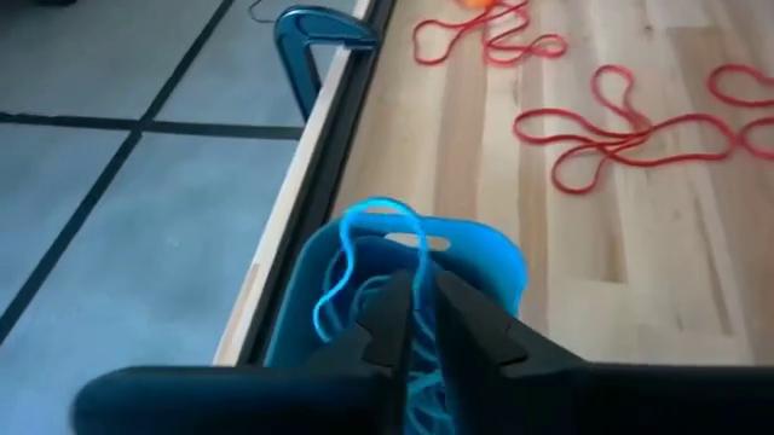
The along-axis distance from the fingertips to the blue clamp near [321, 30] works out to 27.2 centimetres.
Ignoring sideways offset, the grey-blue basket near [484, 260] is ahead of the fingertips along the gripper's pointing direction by 7.4 centimetres.
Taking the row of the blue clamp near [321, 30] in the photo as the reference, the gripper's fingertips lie below it.
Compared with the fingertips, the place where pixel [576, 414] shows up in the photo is lower.
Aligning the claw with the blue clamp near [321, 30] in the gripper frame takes 7.0 centimetres left and 9.4 centimetres up.
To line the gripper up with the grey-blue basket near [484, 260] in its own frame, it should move 3.5 centimetres right and 2.7 centimetres down.
